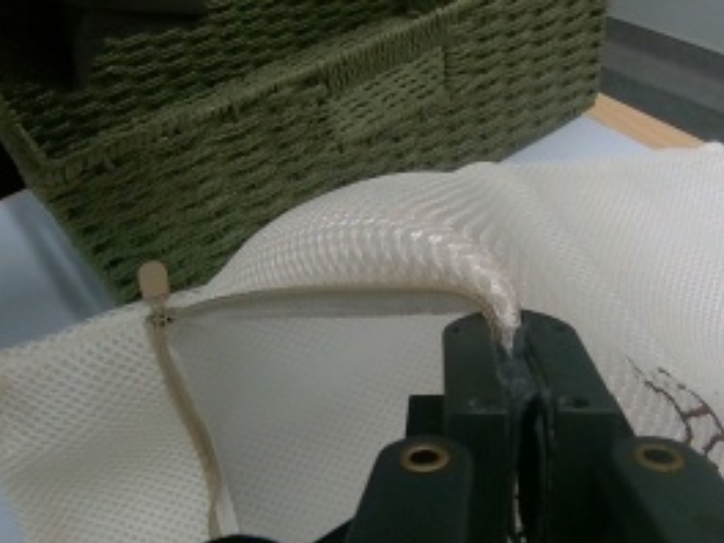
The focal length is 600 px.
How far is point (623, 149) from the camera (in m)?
0.425
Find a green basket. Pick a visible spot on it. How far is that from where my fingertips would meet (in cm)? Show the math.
Where the fingertips would meet: at (501, 363), depth ~ 11.2 cm
Green basket: at (242, 111), depth ~ 29.0 cm
Forward = object depth - fingertip depth = 29.0 - 11.2 = 17.8 cm
Right of the fingertips ~ -11.2 cm
Down from the fingertips ~ -11.3 cm
Total distance = sqrt(forward**2 + right**2 + down**2) = sqrt(17.8**2 + (-11.2)**2 + (-11.3)**2) = 23.9 cm
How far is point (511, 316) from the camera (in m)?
0.119
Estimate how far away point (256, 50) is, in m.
0.519
